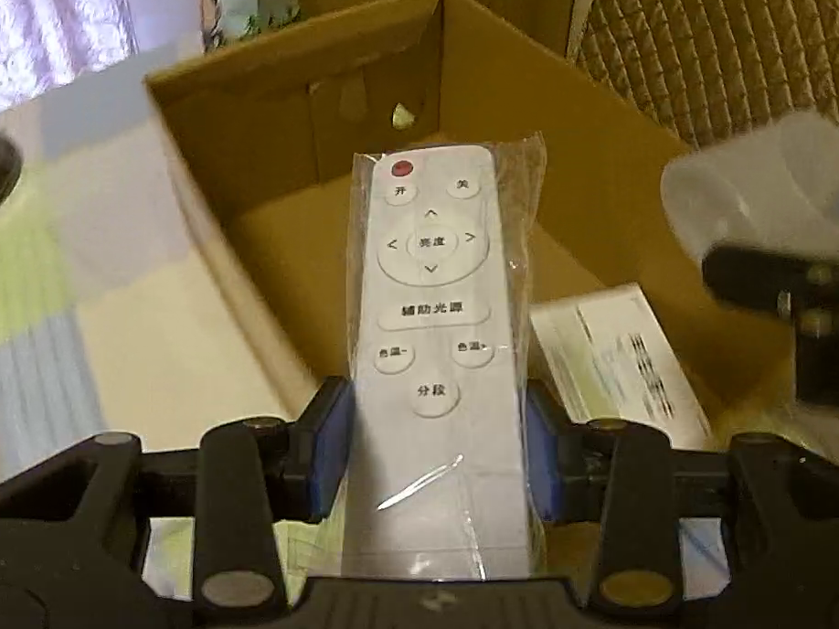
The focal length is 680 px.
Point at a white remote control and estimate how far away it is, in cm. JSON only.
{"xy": [436, 472], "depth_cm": 13.6}
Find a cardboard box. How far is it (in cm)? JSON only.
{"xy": [269, 124], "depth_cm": 42.6}
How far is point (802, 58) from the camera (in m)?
0.634
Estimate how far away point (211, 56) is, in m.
0.376
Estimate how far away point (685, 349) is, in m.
0.372
